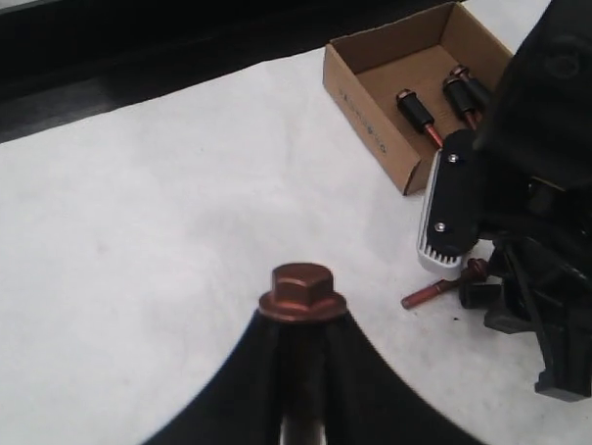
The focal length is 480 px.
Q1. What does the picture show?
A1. A copper-coloured bolt is held up close to the camera above a white surface, with a black robot gripper at the right and an open cardboard box holding black and copper-coloured parts behind it.

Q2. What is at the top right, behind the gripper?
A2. An open cardboard box

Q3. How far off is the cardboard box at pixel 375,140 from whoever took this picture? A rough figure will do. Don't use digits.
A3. Forty-two centimetres

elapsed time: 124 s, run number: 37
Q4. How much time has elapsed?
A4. 124 s

